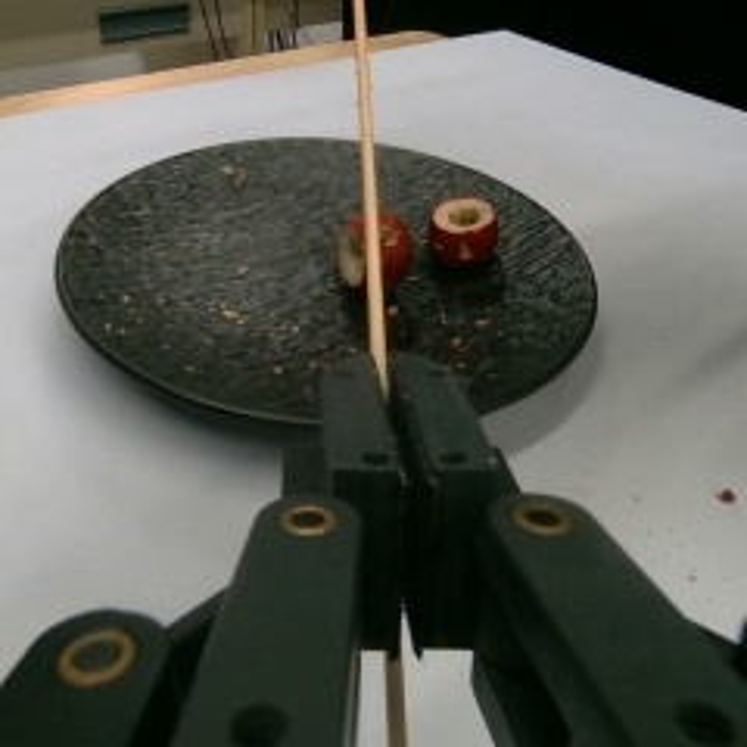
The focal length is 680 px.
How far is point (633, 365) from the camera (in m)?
0.255
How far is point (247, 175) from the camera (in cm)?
32.5
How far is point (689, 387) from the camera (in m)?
0.247
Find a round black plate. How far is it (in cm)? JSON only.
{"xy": [206, 300], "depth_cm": 25.5}
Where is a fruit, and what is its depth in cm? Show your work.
Position in the image: (465, 222)
Edges: (431, 231), (496, 231)
Size in pixels = 496 − 431 = 65 px
Physical size ≈ 2.6 cm
Distance from the camera = focal length × physical size / size in pixels = 680 × 2.6 / 65 = 27.2 cm
